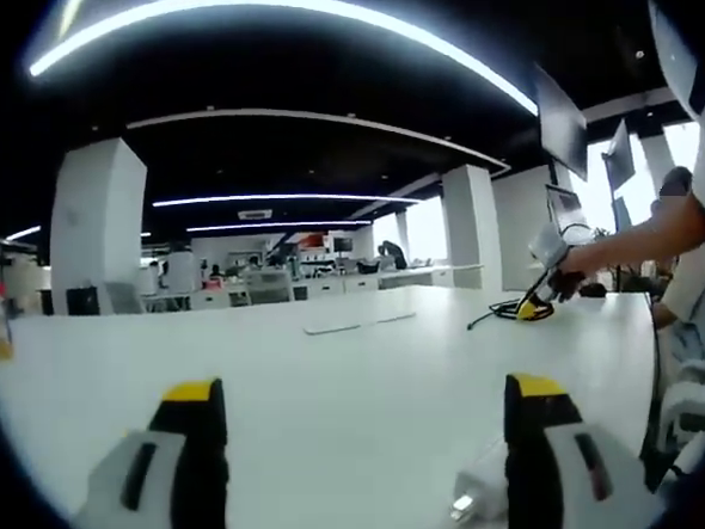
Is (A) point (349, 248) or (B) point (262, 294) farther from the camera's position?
(A) point (349, 248)

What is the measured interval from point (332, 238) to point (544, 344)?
593.7cm

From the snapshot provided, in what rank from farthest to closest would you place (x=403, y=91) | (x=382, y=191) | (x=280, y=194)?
1. (x=382, y=191)
2. (x=280, y=194)
3. (x=403, y=91)

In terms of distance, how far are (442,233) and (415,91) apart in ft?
12.37

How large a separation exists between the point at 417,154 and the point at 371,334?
4.26 metres

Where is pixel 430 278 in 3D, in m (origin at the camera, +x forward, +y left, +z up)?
(3.298, -1.059, -0.195)

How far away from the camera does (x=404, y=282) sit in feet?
10.98

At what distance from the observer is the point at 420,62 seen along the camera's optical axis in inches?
74.86

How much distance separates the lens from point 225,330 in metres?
0.57

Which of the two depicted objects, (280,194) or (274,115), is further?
(280,194)

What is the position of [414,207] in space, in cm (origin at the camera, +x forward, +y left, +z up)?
(616.3, -155.9, 146.1)

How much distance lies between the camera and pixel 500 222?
4.87 m

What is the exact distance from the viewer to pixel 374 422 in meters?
0.19

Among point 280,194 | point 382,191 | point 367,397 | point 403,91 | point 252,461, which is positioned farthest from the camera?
point 382,191

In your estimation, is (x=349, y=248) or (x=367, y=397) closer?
(x=367, y=397)

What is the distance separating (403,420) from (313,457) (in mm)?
83

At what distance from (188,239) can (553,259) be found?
6.68 metres

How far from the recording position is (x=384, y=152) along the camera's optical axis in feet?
12.80

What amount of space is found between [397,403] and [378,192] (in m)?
5.85

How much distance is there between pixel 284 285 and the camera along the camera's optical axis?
216.6cm

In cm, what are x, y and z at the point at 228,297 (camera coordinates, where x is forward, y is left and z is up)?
(221.9, 120.0, -32.3)

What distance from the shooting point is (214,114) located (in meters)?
2.10

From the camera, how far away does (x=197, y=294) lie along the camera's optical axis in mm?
2085
